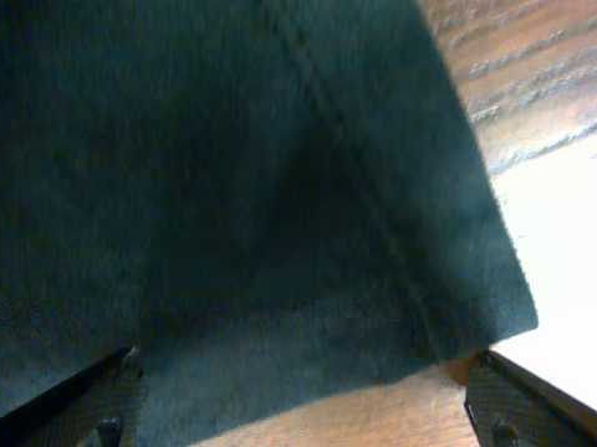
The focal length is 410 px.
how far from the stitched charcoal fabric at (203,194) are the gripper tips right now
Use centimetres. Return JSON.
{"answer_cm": 4.7}
